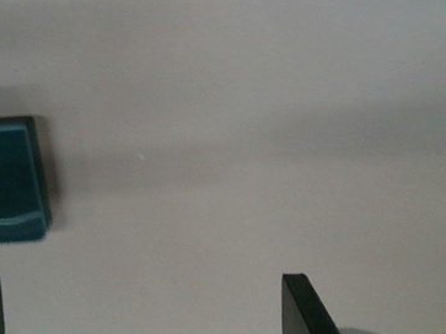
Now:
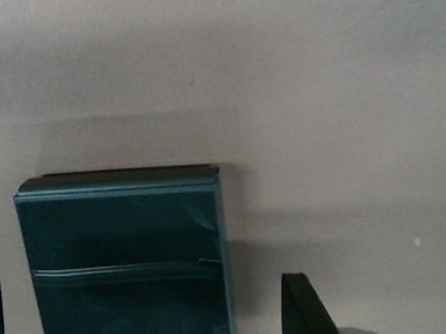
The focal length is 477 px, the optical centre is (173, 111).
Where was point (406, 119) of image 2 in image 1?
[128, 93]
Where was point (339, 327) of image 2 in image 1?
[105, 206]
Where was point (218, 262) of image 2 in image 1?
[29, 168]
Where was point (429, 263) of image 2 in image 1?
[147, 169]
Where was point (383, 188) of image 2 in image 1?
[120, 129]
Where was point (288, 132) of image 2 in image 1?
[68, 99]
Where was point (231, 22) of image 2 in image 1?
[34, 40]
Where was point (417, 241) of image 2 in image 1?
[140, 157]
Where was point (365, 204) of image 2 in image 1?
[112, 138]
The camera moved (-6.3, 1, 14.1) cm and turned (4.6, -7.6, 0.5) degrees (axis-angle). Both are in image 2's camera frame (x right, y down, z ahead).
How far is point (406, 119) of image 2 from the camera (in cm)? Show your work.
Same point in image 1: (128, 93)
Lens distortion: small
Without the rotation = (128, 93) rotated by (-4.6, 7.6, -0.5) degrees = (191, 131)
Parallax in x = 191 - 406 = -215 px
Pixels from centre = 191 - 173 = 18 px
Depth = (focal length * move right - pixels from centre * move ahead) / parallax = (477 * (-6.3) - 18 * 14.1) / (-215) = (-3005.1 - 253.8) / (-215) = -3258.9 / (-215) = 15.2 cm
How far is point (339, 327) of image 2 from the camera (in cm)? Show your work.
Same point in image 1: (105, 206)
Lens distortion: small
Without the rotation = (105, 206) rotated by (-4.6, 7.6, -0.5) degrees = (169, 246)
Parallax in x = 169 - 339 = -170 px
Pixels from centre = 169 - 173 = -4 px
Depth = (focal length * move right - pixels from centre * move ahead) / parallax = (477 * (-6.3) - (-4) * 14.1) / (-170) = (-3005.1 - (-56.4)) / (-170) = -2948.7 / (-170) = 17.3 cm
